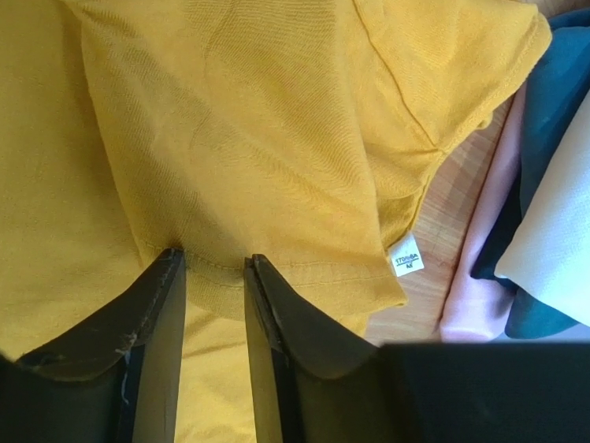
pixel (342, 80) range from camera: 15.5 centimetres
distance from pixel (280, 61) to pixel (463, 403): 12.5 centimetres
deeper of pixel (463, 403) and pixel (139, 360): pixel (139, 360)
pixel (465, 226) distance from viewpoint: 35.7 centimetres
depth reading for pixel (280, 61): 14.4 centimetres
